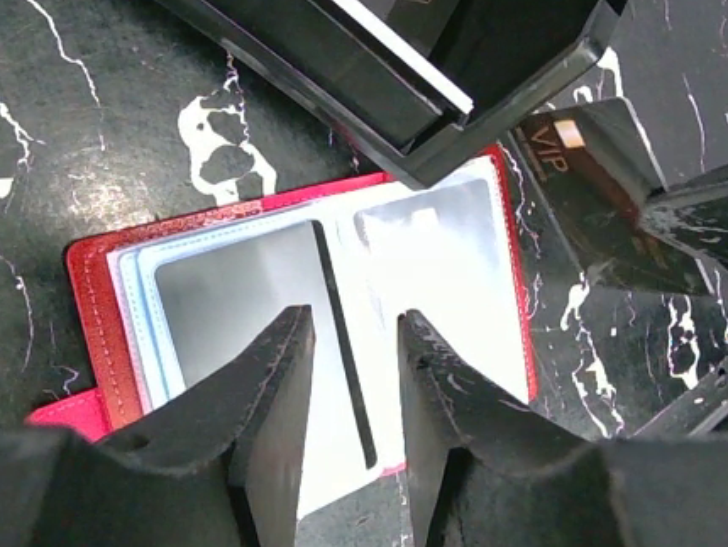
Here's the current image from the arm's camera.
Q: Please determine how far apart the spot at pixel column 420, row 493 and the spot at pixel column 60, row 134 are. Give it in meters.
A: roughly 0.137 m
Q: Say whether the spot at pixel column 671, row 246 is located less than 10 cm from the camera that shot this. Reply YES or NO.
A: NO
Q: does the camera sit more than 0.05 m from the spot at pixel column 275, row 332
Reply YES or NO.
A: YES
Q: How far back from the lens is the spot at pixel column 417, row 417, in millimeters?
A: roughly 106 mm
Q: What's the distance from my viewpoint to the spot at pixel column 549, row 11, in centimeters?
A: roughly 18.1 cm
